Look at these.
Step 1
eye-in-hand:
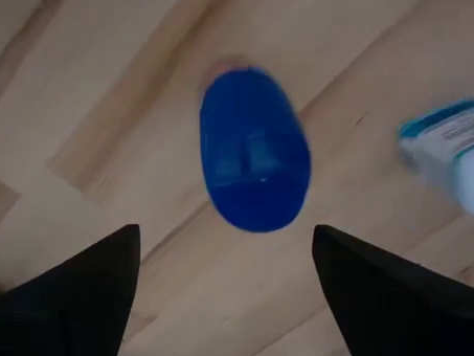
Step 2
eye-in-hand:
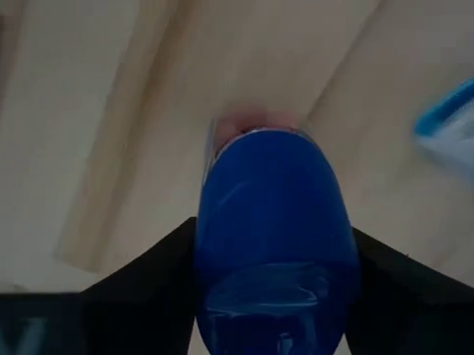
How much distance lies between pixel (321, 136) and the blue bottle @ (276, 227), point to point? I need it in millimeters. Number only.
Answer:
112
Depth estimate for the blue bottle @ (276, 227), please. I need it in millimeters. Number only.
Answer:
74
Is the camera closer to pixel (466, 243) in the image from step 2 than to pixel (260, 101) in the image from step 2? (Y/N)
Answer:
N
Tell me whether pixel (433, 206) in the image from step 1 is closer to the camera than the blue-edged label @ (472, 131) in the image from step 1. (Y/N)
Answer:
N
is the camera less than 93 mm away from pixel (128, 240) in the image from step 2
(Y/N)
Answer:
N
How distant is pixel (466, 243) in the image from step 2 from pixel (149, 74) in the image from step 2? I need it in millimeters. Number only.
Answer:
227
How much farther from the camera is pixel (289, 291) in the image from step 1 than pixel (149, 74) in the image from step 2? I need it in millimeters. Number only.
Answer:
118
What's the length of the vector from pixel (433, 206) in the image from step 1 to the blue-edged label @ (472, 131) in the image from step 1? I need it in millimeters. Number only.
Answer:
85
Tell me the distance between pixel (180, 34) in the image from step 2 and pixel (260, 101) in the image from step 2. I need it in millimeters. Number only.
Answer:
50
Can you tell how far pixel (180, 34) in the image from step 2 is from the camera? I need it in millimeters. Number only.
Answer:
148
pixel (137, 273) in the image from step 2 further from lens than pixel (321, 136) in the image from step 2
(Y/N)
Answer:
N
